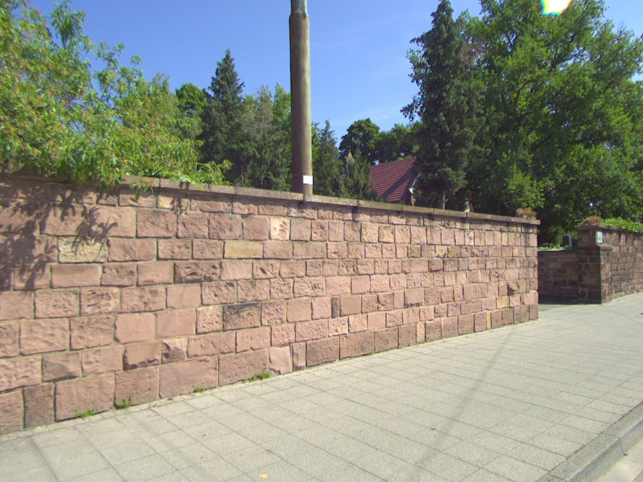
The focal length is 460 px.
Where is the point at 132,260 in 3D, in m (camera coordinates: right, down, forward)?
(-1.65, 0.17, 4.01)

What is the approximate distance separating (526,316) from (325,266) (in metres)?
5.35

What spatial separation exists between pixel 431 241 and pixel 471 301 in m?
1.46

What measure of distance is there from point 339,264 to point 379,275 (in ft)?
2.54

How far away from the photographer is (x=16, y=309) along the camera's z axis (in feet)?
11.2

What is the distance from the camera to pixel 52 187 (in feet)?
11.8

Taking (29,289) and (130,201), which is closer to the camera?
(29,289)

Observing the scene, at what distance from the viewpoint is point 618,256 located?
13883 millimetres

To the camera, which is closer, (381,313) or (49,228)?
(49,228)

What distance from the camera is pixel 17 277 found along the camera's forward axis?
3419mm

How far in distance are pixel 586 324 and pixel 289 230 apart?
6.73 m

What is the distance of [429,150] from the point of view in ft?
60.1

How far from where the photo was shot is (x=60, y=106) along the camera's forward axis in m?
3.88

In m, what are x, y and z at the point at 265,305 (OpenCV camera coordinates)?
(-0.60, 0.67, 4.92)

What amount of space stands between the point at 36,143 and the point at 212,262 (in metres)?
1.77

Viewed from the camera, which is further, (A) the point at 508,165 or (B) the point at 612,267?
(A) the point at 508,165

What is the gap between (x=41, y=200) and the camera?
355 centimetres

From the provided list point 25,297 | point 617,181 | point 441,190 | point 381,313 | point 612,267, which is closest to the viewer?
point 25,297

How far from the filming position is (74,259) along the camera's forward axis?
3683mm

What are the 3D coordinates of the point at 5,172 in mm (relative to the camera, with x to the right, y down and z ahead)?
(-2353, -491, 3382)

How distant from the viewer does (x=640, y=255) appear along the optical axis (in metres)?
15.4

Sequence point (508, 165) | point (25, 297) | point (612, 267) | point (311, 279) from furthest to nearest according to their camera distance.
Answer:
point (508, 165) → point (612, 267) → point (311, 279) → point (25, 297)

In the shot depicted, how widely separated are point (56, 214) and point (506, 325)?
24.4 ft
